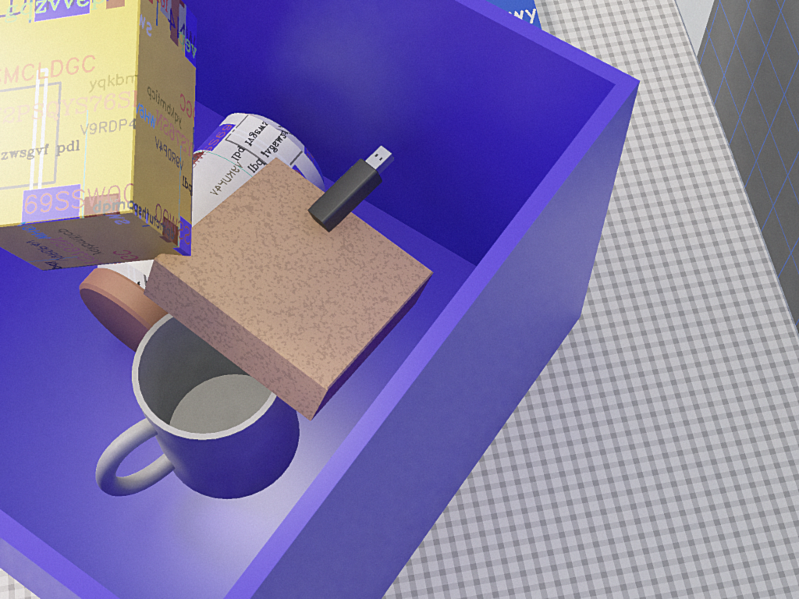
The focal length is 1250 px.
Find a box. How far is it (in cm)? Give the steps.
Location: (288, 288)
Opposite edges: (203, 218), (374, 349)
Size in pixels = √((374 - 203)² + (349 - 218)²) = 215 px
Actual size ≈ 10.5 cm
Distance from the camera = focal length · actual size / size in pixels = 1250 · 10.5 / 215 = 61.0 cm
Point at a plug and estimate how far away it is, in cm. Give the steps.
Location: (350, 189)
Opposite edges: (316, 222), (390, 152)
Size in pixels = √((390 - 316)² + (222 - 152)²) = 102 px
Actual size ≈ 5.2 cm
Distance from the camera = focal length · actual size / size in pixels = 1250 · 5.2 / 102 = 63.7 cm
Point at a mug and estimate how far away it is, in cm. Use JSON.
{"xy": [200, 405], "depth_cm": 69.2}
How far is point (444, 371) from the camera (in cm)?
50.0
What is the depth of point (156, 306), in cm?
65.2
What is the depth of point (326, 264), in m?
0.619
